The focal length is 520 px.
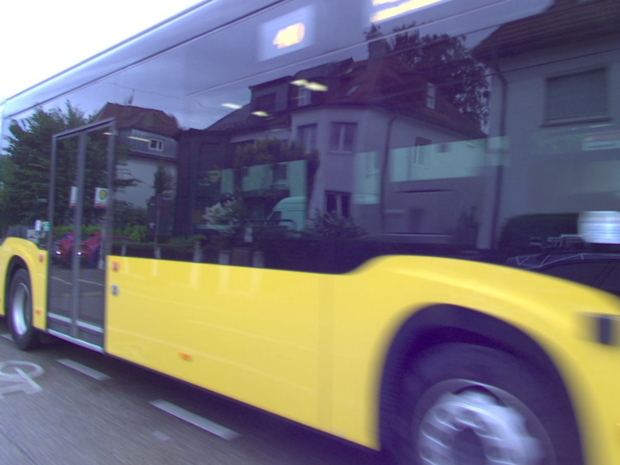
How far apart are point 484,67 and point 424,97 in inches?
12.8

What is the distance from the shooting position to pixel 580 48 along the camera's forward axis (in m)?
1.81

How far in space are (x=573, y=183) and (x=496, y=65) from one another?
61 cm

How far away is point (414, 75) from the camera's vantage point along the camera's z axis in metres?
2.41

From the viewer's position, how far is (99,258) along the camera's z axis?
473 centimetres

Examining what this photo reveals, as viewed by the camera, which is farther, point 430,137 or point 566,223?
point 430,137

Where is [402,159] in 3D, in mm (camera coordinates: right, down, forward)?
(448, -342, 2475)

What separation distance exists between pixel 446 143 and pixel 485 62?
1.27 ft

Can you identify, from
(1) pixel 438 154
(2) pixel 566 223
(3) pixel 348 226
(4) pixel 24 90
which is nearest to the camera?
(2) pixel 566 223

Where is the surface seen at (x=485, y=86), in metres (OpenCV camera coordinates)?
(1.42, -1.15, 4.05)

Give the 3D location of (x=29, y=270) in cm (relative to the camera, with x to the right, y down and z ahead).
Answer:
(-306, 40, 592)

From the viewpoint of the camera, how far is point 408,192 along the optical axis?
2.41 metres

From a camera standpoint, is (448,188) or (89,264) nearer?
(448,188)

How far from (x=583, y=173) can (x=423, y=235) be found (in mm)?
762

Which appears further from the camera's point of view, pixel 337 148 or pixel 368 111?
pixel 368 111

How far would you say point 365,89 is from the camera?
103 inches

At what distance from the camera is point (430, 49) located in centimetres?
227

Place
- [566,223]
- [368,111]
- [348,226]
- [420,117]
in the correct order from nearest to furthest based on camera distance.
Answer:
[566,223] < [420,117] < [348,226] < [368,111]

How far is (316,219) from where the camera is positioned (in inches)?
101

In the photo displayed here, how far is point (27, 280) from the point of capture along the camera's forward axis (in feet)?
19.6

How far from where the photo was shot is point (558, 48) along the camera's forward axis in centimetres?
177

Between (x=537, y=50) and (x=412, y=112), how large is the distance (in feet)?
1.80

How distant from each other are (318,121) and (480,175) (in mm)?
3218
